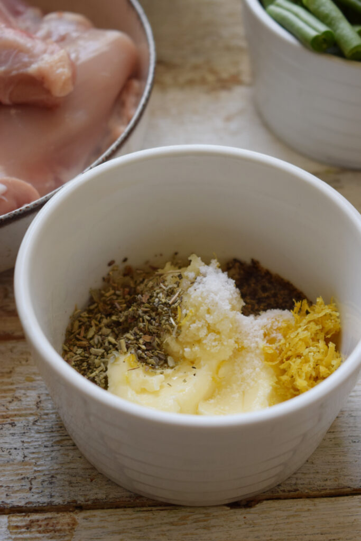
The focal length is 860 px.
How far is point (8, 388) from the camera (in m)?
0.241
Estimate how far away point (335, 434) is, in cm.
23.1
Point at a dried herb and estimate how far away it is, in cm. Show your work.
Pixel: (125, 322)
Endpoints: (70, 364), (181, 276)
Size in pixels = √((181 - 70)² + (364 - 276)²) = 142 px
Physical size ≈ 3.8 cm
Distance from the camera = focal length × physical size / size in pixels = 860 × 3.8 / 142 = 23.0 cm
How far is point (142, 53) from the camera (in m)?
0.296
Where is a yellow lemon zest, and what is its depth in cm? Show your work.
Pixel: (305, 347)
Endpoints: (284, 399), (331, 300)
Size in pixels = √((331 - 284)² + (399 - 300)²) = 110 px
Physical size ≈ 2.8 cm
Distance from the camera = focal length × physical size / size in pixels = 860 × 2.8 / 110 = 21.9 cm
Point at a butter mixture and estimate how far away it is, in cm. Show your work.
Pixel: (202, 339)
Endpoints: (67, 333), (334, 343)
Size in pixels = √((334 - 67)² + (343 - 333)²) = 267 px
Physical size ≈ 6.9 cm
Distance from the camera = focal length × physical size / size in pixels = 860 × 6.9 / 267 = 22.2 cm
